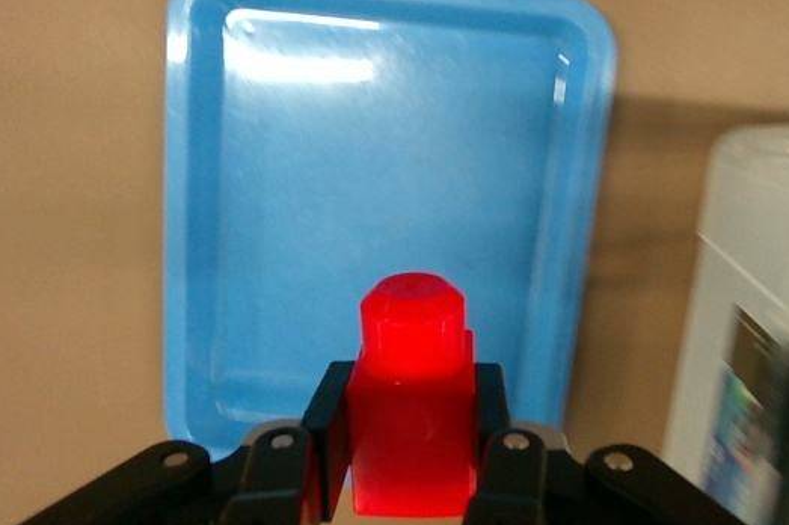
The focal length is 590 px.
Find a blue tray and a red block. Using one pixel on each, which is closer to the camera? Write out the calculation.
Blue tray: pixel (370, 127), depth ≈ 37.9 cm
Red block: pixel (412, 379), depth ≈ 14.1 cm
Compare the depths: 14.1 < 37.9
Closer: red block
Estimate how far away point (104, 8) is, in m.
0.36
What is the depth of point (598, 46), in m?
0.34
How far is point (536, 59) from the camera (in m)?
0.37
